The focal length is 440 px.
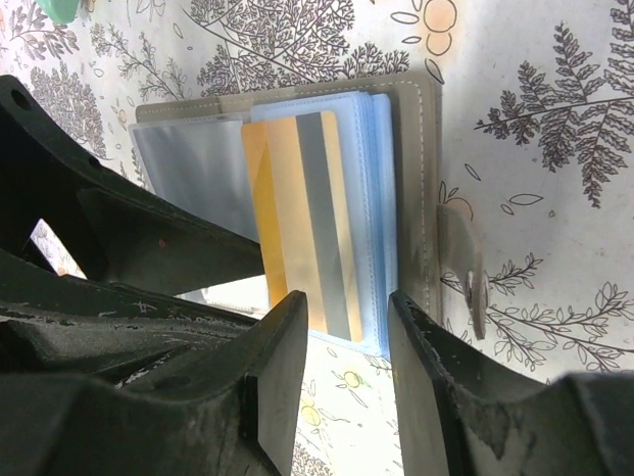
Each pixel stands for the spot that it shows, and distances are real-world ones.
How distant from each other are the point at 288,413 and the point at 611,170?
0.338ft

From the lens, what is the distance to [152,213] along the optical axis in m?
0.179

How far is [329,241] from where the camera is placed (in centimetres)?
16.2

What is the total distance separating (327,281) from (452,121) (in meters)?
0.074

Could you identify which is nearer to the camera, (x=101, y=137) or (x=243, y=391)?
(x=243, y=391)

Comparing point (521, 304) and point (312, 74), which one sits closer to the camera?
point (521, 304)

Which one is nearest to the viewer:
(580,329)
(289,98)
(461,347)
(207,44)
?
(461,347)

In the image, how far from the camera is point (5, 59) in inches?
14.34

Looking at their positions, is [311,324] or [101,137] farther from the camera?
[101,137]

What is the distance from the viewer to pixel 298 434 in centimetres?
23.3

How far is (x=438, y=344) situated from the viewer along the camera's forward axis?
3.59 inches

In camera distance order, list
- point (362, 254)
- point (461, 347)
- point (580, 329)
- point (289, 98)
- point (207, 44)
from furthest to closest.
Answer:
point (207, 44) → point (289, 98) → point (362, 254) → point (580, 329) → point (461, 347)

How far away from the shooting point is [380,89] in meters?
0.149

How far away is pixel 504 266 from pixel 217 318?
95 millimetres

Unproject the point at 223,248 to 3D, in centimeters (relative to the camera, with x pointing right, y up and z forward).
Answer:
(-4.0, -0.5, 19.1)

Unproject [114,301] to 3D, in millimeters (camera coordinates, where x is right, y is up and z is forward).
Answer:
(-58, -19, 131)

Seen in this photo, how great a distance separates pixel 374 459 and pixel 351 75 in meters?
0.165

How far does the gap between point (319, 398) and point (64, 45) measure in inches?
10.56

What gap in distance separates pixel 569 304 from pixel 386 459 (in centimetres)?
11.4

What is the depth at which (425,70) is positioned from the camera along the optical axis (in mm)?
137

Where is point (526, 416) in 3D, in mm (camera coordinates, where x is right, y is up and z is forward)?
(19, -17, 39)

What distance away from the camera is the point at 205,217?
0.705ft

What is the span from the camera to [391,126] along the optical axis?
0.142 meters
